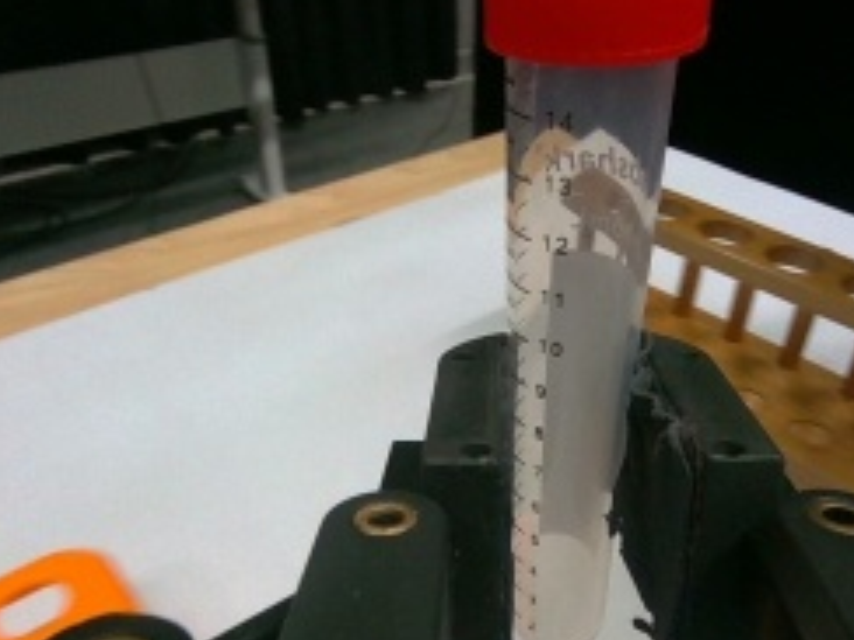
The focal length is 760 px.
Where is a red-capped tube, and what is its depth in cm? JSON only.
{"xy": [582, 8], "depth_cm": 6.2}
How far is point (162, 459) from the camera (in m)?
0.311
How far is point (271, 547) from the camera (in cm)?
27.8
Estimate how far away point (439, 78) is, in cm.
262.5
